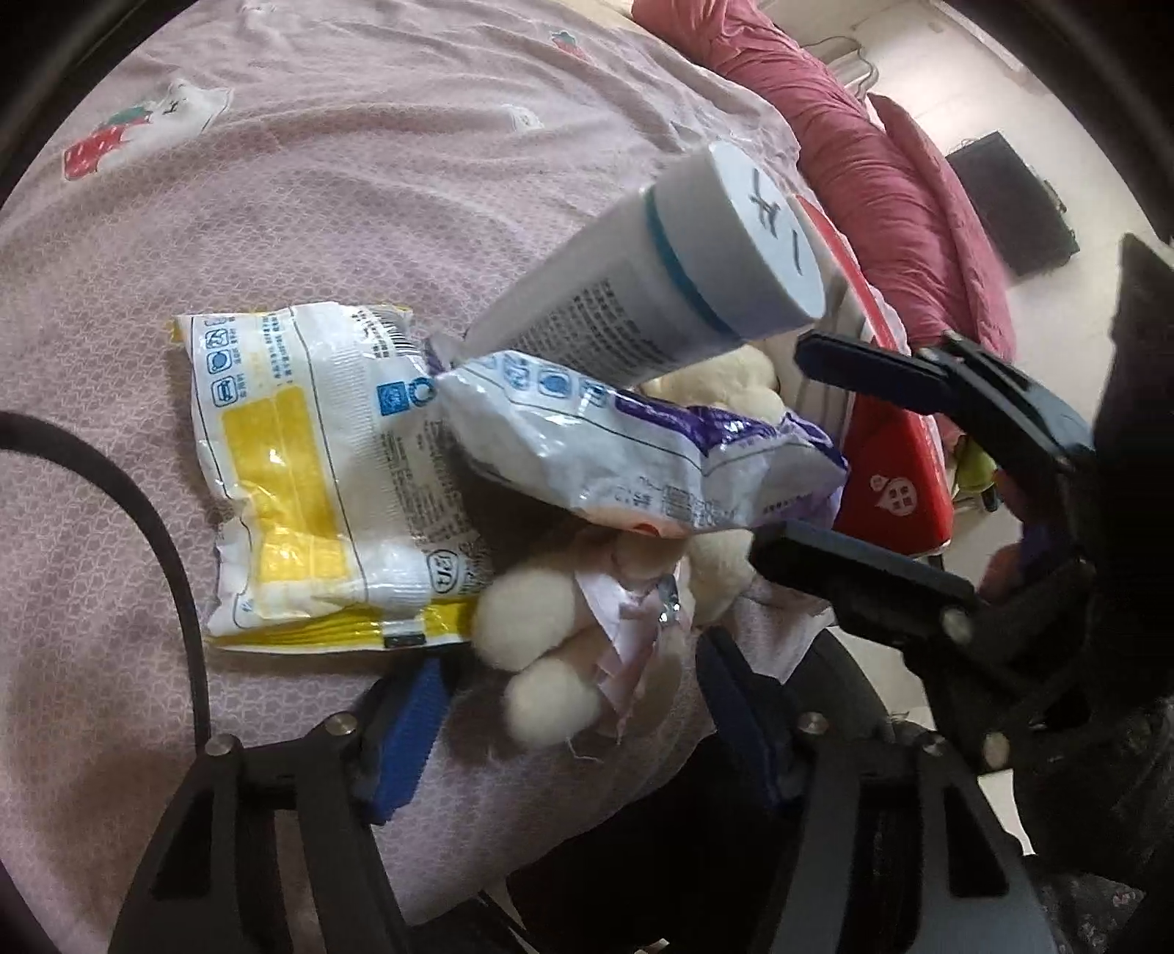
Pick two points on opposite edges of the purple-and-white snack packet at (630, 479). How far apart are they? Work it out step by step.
Real size: about 2.9 cm
Opposite edges: (619, 529), (649, 398)
Size in pixels = sqrt((649 - 619)^2 + (529 - 398)^2) = 134 px
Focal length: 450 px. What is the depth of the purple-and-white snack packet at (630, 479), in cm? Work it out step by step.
Depth = focal length * real size / size in pixels = 450 * 2.9 / 134 = 9.7 cm
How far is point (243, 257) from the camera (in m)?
0.09
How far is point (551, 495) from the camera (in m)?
0.09
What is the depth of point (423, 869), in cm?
9.2
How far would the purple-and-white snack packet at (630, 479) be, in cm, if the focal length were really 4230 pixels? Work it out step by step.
Depth = focal length * real size / size in pixels = 4230 * 2.9 / 134 = 91.5 cm
